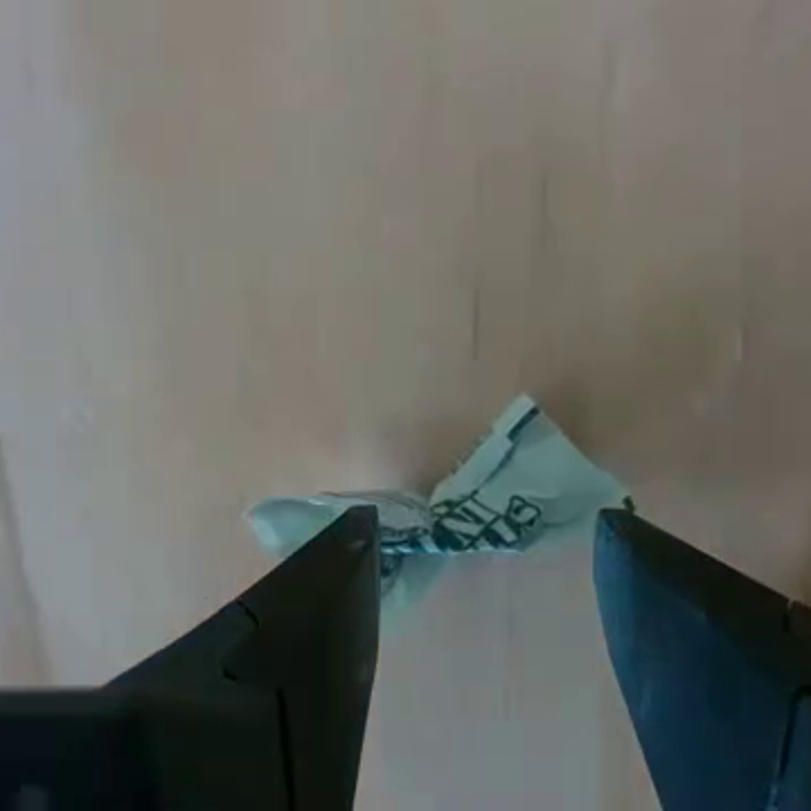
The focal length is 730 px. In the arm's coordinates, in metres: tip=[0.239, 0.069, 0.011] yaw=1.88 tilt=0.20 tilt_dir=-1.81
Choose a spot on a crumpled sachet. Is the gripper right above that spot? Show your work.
Crumpled sachet: pixel (471, 501)
Where the gripper would land: (492, 529)
Offset right in the image ≈ -0.004 m
Offset up in the image ≈ 0.004 m
Image right, in the arm's axes = (cos(yaw), sin(yaw)) = (cos(1.88), sin(1.88)) = (-0.304, 0.953)
Image up, in the arm's axes = (-sin(yaw), cos(yaw)) = (-0.953, -0.304)
Move = offset right × image right + offset up × image up = -0.004 × (-0.304, 0.953) + 0.004 × (-0.953, -0.304) = (-0.003, -0.005) m
New position = tip + move = (0.239, 0.069) + (-0.003, -0.005) = (0.236, 0.064) m
Distance to move = √((-0.003)² + (-0.005)²) = 0.006 m
Lined up (within 0.02 m)? 0.006 < 0.02, so yes
